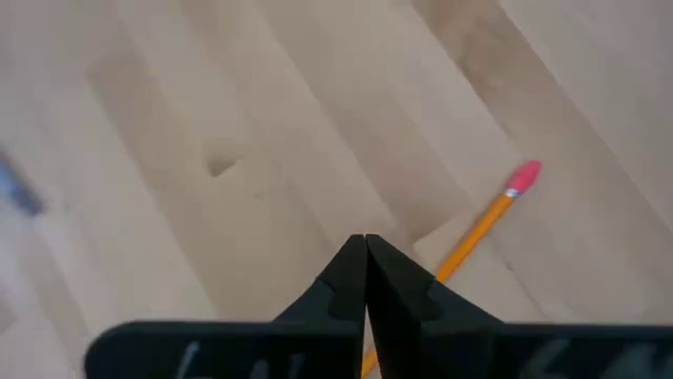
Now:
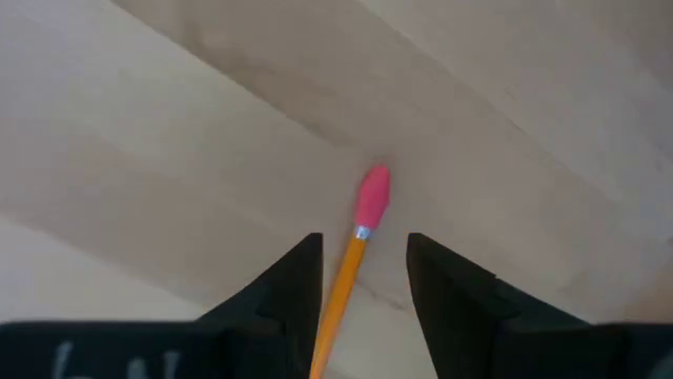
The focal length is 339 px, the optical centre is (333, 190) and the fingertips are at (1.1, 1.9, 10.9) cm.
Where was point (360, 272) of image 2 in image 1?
[494, 226]
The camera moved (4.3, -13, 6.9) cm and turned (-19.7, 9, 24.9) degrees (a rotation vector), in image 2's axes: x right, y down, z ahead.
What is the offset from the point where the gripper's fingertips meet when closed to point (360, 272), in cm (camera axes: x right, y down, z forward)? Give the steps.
Match in image 1: (494, 226)
Lens distortion: small
With the camera's turn undone = (494, 226) rotated by (19.7, -9, -24.9) degrees = (416, 52)
Disparity in y = 52 - 272 = -220 px
Pixels from centre = 52 - 190 = -138 px
Depth = (focal length * move down - pixels from centre * move ahead) / disparity = (339 * (-13) - (-138) * 6.9) / (-220) = (-4407 - (-952.2)) / (-220) = -3454.8 / (-220) = 15.7 cm
Right of the camera = (x - centre x) * depth / focal length = (360 - 333) * 15.7 / 339 = 1.3 cm
Down from the camera = (y - centre y) * depth / focal length = (272 - 190) * 15.7 / 339 = 3.8 cm
From the fingertips = (right, down, depth) - fingertips = (1.3, 3.8, 15.7) - (1.1, 1.9, 10.9) = (0.2, 1.9, 4.8) cm
Between the fingers? no
